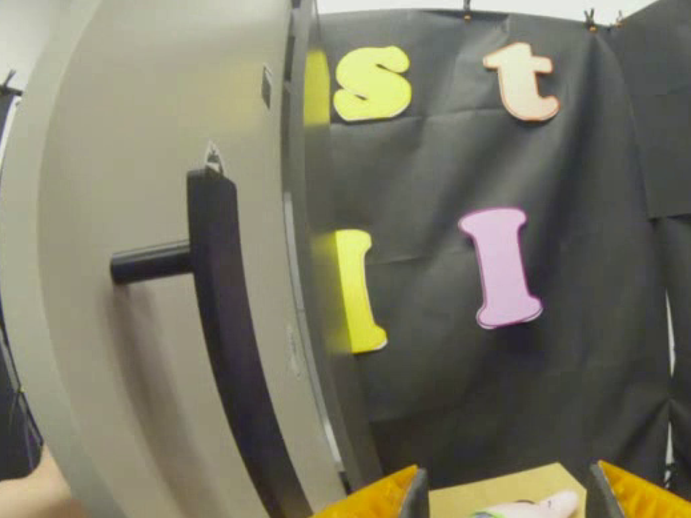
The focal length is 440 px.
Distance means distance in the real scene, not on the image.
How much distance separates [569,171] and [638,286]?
0.387 m

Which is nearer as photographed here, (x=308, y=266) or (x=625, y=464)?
(x=308, y=266)

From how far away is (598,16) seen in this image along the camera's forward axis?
39.01 inches

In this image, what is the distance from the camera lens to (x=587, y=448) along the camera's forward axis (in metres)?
0.905

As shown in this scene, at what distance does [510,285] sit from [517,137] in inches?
16.85

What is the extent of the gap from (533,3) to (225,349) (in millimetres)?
1436

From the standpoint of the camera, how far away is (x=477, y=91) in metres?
1.005

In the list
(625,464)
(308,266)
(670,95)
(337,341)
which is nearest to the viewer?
(308,266)

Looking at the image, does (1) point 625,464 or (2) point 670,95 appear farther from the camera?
(1) point 625,464

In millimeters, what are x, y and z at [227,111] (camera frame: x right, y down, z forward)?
(-81, -102, 248)

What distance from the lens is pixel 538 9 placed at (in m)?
1.035

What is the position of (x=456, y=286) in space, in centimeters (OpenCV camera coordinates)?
(25.3, 7.3, 95.7)

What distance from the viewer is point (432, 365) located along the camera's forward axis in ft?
3.111

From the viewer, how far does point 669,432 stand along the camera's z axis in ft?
2.822

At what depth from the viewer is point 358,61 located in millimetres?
1022

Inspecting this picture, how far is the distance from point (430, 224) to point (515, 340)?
37.5cm

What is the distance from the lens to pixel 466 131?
3.255ft

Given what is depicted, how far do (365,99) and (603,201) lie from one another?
0.669 meters

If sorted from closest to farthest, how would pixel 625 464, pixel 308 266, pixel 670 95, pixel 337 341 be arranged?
1. pixel 308 266
2. pixel 337 341
3. pixel 670 95
4. pixel 625 464

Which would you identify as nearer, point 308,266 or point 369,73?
point 308,266

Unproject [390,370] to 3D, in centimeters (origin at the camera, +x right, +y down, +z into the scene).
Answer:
(9.6, 28.9, 95.0)

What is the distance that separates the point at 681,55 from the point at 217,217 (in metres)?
1.162

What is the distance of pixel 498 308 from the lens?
940 millimetres
